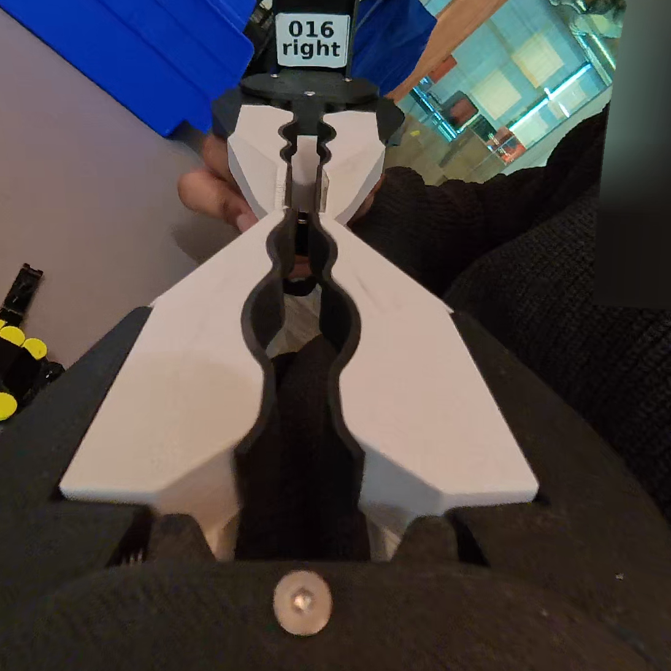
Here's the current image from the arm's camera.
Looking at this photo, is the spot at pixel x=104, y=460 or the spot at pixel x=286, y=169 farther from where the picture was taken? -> spot at pixel x=286, y=169
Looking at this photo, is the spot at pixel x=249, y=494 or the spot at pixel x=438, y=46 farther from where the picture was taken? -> spot at pixel x=438, y=46
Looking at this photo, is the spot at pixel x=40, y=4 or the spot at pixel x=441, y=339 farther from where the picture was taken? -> spot at pixel x=40, y=4
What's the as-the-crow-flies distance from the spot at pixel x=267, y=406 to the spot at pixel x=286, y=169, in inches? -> 4.2
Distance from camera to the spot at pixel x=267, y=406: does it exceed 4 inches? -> nope
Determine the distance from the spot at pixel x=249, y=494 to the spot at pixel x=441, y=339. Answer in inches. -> 1.6
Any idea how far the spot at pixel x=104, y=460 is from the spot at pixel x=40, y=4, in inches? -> 14.1
